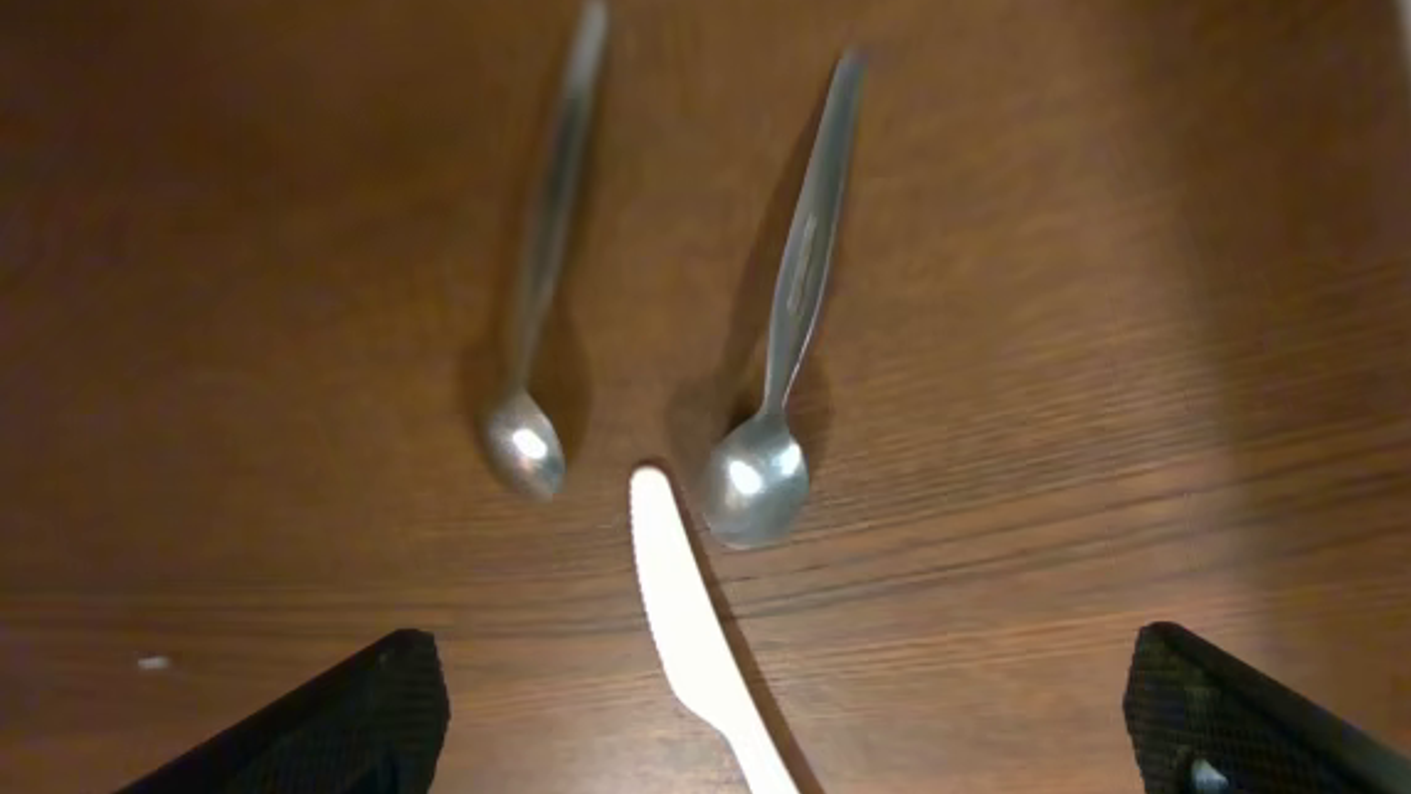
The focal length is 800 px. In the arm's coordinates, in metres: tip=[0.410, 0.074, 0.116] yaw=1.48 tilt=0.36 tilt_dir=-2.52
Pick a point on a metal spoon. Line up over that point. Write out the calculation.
Metal spoon: at (519, 430)
Where the gripper would land: (898, 433)
Offset right in the image ≈ -0.110 m
Offset up in the image ≈ -0.006 m
Image right, in the arm's axes = (cos(yaw), sin(yaw)) = (cos(1.48), sin(1.48)) = (0.091, 0.996)
Image up, in the arm's axes = (-sin(yaw), cos(yaw)) = (-0.996, 0.091)
Move = offset right × image right + offset up × image up = -0.110 × (0.091, 0.996) + (-0.006) × (-0.996, 0.091) = (-0.004, -0.110) m
New position = tip + move = (0.410, 0.074) + (-0.004, -0.110) = (0.406, -0.036) m
Distance to move = √((-0.004)² + (-0.110)²) = 0.110 m
Already lined up (within 0.02 m)? 0.110 ≥ 0.02, so no
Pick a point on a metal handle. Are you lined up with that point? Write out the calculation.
Metal handle: at (807, 247)
Where the gripper would land: (898, 433)
Offset right in the image ≈ -0.025 m
Offset up in the image ≈ 0.048 m
Image right, in the arm's axes = (cos(yaw), sin(yaw)) = (cos(1.48), sin(1.48)) = (0.091, 0.996)
Image up, in the arm's axes = (-sin(yaw), cos(yaw)) = (-0.996, 0.091)
Move = offset right × image right + offset up × image up = -0.025 × (0.091, 0.996) + 0.048 × (-0.996, 0.091) = (-0.050, -0.021) m
New position = tip + move = (0.410, 0.074) + (-0.050, -0.021) = (0.360, 0.053) m
Distance to move = √((-0.050)² + (-0.021)²) = 0.054 m
Lined up (within 0.02 m)? 0.054 ≥ 0.02, so no
